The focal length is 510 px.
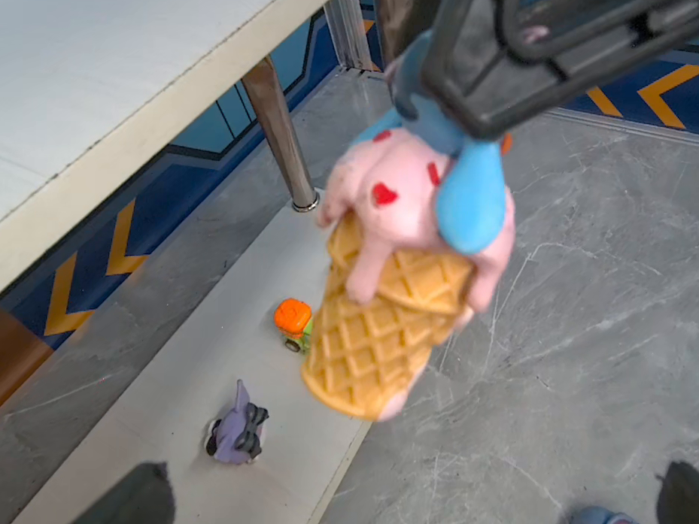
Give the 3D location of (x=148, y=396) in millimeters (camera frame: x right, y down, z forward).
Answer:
(-160, 100, 457)

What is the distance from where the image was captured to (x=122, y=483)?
0.308 ft

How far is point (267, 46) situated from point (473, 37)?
152 millimetres

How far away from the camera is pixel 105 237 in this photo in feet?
2.102

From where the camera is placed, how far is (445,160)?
0.083m

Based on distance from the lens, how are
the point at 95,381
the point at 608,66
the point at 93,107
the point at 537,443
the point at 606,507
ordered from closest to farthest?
the point at 608,66, the point at 93,107, the point at 606,507, the point at 537,443, the point at 95,381

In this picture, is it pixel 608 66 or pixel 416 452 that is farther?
pixel 416 452

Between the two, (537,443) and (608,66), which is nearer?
(608,66)

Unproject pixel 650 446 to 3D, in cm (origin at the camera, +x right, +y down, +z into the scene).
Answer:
(24.1, 13.7, 39.0)

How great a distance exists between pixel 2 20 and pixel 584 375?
0.459m

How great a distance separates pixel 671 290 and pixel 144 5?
1.581 feet

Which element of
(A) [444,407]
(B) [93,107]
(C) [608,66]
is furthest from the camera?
(A) [444,407]

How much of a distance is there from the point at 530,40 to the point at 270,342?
40.6 centimetres

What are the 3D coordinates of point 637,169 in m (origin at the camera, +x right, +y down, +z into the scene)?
(0.343, -0.103, 0.552)

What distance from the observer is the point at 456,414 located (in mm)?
447

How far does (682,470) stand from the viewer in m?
0.089

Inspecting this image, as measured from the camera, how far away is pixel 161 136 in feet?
0.592

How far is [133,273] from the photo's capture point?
2.133ft

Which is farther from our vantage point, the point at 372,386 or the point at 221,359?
the point at 221,359

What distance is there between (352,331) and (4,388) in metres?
0.622

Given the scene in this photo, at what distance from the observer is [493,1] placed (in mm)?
67

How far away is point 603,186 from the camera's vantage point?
1.809ft

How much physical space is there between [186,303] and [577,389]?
0.417 m
